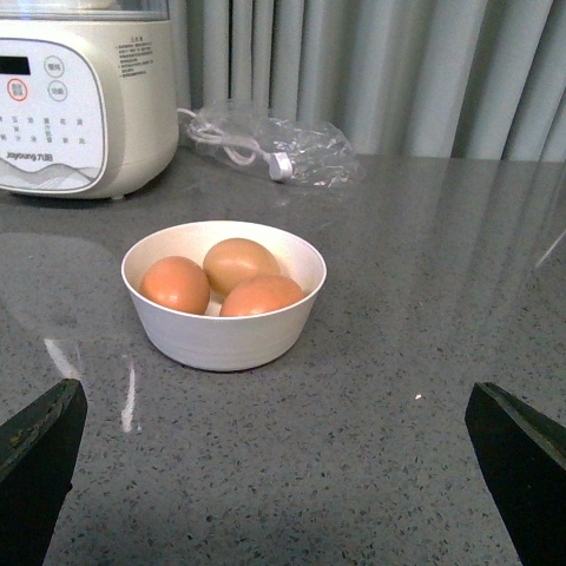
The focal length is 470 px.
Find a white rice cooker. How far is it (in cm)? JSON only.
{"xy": [59, 91], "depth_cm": 40.1}
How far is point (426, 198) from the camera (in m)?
0.52
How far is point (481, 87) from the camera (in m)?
0.65
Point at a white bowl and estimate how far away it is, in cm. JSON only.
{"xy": [211, 342], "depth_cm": 24.1}
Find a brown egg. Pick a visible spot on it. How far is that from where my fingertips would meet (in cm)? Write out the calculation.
Where the fingertips would meet: at (266, 394), depth ≈ 10.0 cm
Brown egg: at (175, 282), depth ≈ 26.9 cm
Ahead = object depth - fingertip depth = 26.9 - 10.0 = 16.9 cm
Right of the fingertips ≈ -3.9 cm
Down from the fingertips ≈ -2.6 cm
Distance = √(ahead² + right² + down²) = √(16.9² + (-3.9)² + (-2.6)²) = 17.5 cm
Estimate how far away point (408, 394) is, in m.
0.25
